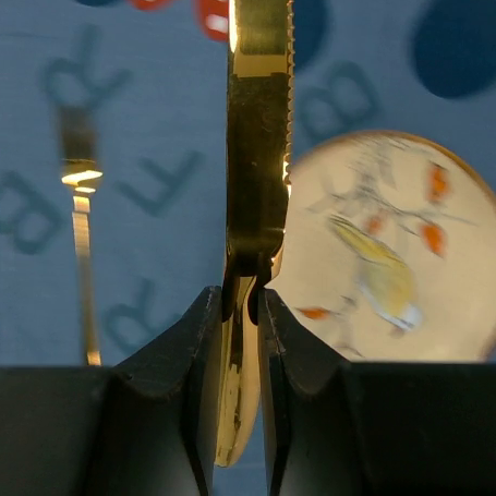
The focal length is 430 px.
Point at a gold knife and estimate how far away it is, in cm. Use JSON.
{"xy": [261, 43], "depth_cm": 10.6}
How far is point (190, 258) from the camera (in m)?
0.31
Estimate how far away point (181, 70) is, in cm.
28.7
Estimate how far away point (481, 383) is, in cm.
3.2
